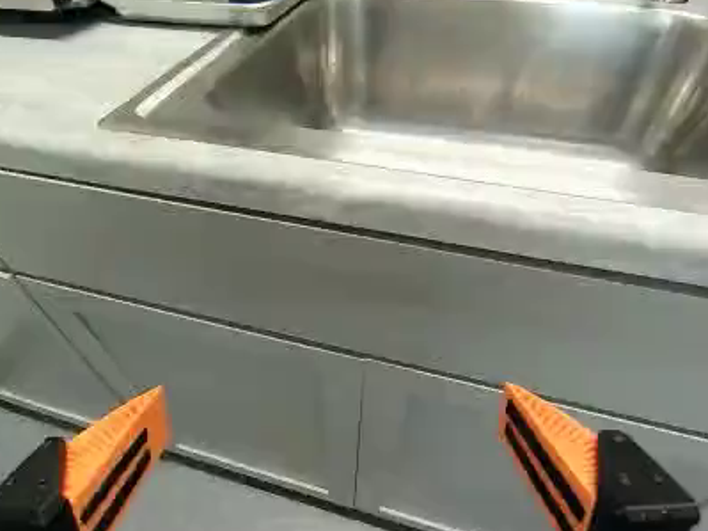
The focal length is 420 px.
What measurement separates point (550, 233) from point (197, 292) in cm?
33.2

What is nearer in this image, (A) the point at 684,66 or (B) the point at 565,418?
(B) the point at 565,418

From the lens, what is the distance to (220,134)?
1.113ft

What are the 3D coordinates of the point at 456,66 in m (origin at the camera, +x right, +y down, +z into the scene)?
(0.150, -0.290, 0.664)

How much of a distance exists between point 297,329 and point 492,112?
475mm

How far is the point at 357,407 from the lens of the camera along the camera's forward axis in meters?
0.52

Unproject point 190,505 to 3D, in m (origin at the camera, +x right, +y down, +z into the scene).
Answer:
(-0.375, 0.551, 0.908)

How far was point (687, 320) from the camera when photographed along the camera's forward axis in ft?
0.97

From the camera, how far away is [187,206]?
340mm

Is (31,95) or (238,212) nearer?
(238,212)

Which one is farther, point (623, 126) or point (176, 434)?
point (176, 434)

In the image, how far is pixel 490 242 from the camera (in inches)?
11.46

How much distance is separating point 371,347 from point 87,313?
0.39m

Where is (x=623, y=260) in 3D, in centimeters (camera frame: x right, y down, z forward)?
(16.8, -0.2, 27.5)

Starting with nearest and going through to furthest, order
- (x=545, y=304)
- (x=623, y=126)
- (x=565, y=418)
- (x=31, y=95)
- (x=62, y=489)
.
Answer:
1. (x=62, y=489)
2. (x=565, y=418)
3. (x=545, y=304)
4. (x=31, y=95)
5. (x=623, y=126)

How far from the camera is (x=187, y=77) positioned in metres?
0.42

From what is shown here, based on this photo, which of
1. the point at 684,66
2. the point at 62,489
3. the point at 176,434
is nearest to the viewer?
the point at 62,489

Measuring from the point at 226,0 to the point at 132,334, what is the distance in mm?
461

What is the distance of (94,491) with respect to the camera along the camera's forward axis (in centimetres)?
11.7

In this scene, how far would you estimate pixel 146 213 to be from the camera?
35.8cm

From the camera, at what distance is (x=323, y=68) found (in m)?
0.67

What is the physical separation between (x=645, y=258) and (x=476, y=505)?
553 millimetres
